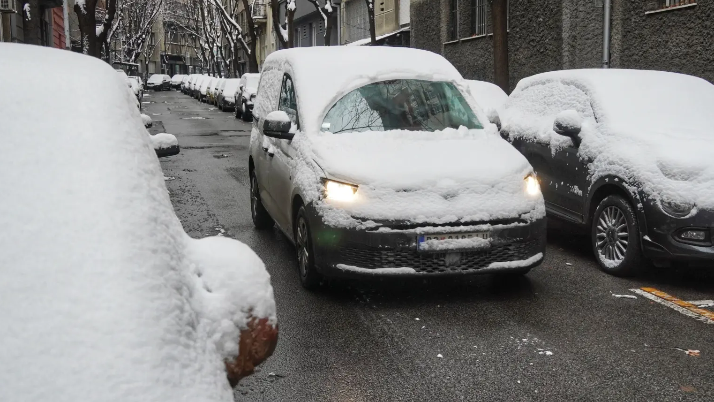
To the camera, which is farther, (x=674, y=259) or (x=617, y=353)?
(x=674, y=259)

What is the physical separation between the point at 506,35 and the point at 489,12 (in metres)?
7.19

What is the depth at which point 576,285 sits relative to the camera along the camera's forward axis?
6.22 meters

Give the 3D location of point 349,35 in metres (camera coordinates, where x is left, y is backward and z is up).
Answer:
(0.35, -37.11, 7.64)

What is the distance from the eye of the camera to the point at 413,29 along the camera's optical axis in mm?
27921

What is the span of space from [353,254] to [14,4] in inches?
1076

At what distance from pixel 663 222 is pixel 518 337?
1.78m

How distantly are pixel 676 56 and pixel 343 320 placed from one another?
37.1ft

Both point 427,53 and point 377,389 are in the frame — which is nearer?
point 377,389

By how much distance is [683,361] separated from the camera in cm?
454

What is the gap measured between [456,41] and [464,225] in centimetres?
1945

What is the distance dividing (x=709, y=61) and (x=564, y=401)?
37.1 ft

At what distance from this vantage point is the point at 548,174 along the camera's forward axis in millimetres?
7729

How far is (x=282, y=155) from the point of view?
6.75 meters

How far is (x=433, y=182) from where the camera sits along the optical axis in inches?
215

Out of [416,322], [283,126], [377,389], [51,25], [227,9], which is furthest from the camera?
[227,9]

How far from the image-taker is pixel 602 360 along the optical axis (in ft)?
14.9

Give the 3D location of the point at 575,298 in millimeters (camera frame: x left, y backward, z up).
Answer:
(-1584, -5856, -708)

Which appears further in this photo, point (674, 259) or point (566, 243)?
point (566, 243)

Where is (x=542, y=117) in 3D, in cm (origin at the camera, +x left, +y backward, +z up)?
(-189, -827, 85)

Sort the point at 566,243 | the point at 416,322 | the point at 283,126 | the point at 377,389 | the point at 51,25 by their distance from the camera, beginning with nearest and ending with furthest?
the point at 377,389 < the point at 416,322 < the point at 283,126 < the point at 566,243 < the point at 51,25

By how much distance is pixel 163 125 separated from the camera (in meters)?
25.8

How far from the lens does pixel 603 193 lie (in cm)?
685
